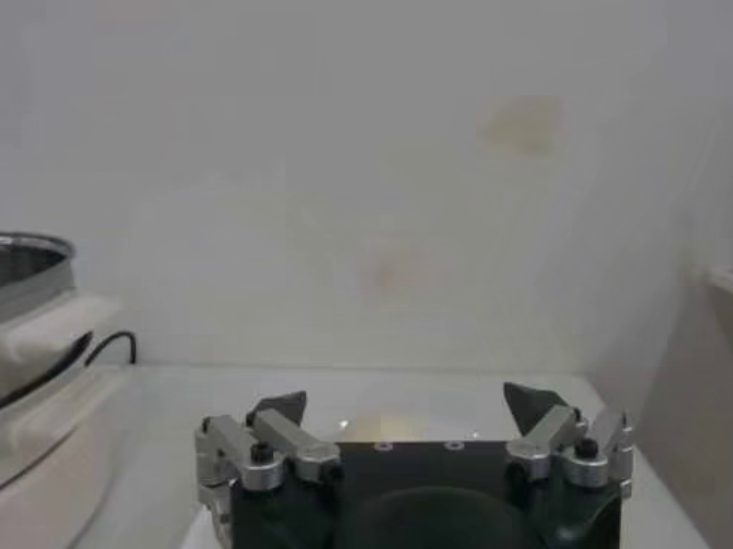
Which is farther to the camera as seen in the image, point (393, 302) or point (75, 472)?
point (393, 302)

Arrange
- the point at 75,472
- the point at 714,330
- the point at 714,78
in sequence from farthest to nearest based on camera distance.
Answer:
the point at 714,330 > the point at 714,78 > the point at 75,472

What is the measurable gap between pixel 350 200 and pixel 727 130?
479mm

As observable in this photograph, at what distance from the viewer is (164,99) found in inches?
23.40

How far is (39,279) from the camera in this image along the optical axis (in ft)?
1.24

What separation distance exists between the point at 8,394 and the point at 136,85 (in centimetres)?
39.7

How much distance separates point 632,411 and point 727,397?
0.14m

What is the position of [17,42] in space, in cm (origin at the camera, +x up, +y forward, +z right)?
(27.2, 59.2, -41.0)

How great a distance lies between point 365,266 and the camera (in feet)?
2.09

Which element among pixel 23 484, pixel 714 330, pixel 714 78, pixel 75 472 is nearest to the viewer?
pixel 23 484

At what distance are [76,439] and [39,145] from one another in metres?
0.39

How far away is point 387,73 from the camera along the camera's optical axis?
57.8cm

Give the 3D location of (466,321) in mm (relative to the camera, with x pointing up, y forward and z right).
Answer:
(-63, 654, 134)

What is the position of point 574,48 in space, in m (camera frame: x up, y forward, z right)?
(0.266, 0.570, 0.244)

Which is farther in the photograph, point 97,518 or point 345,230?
point 345,230

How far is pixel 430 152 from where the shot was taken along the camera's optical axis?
0.60m

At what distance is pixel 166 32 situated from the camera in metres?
0.57

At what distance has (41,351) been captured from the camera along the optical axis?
1.088ft

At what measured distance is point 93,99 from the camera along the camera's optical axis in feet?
1.97

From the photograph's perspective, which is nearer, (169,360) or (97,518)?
(97,518)

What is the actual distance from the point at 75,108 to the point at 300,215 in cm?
29.8

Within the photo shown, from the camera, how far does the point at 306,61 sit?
22.65 inches

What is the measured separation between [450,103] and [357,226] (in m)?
0.18
